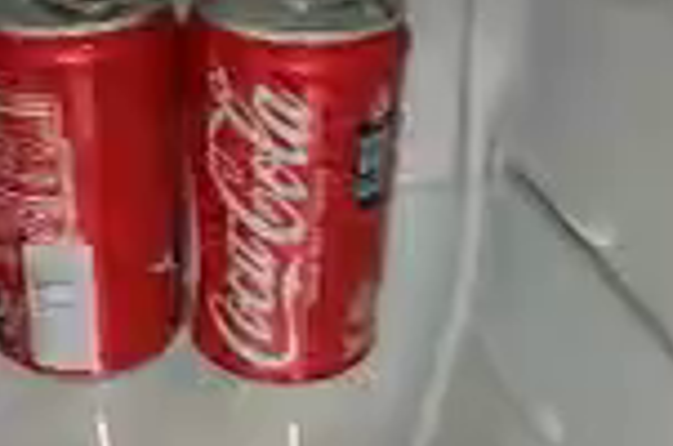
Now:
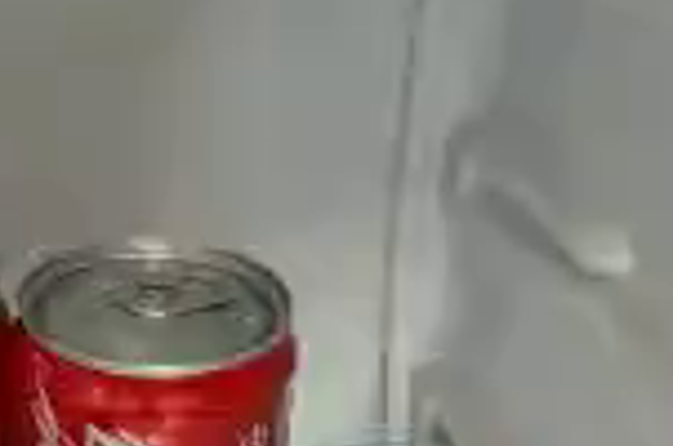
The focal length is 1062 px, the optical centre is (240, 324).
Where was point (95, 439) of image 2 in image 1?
[261, 97]
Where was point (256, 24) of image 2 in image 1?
out of view
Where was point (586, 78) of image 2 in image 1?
out of view
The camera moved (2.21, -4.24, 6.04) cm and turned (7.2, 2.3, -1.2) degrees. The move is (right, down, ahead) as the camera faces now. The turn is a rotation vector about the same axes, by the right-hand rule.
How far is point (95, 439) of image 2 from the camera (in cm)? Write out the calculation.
Match in image 1: (261, 97)
Lens distortion: small
Without the rotation = (261, 97) rotated by (-7.2, -2.3, 1.2) degrees = (222, 234)
Parallax in y = 234 - 439 = -205 px
Pixels from centre = 234 - 324 = -90 px
Depth = (focal length * move down - pixels from centre * move ahead) / parallax = (1062 * (-4.24) - (-90) * 6.04) / (-205) = (-4502.88 - (-543.6)) / (-205) = -3959.28 / (-205) = 19.3 cm
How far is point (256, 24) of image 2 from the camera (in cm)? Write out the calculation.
Match in image 1: out of view, so can't triangulate
Depth by eye: about 29.4 cm
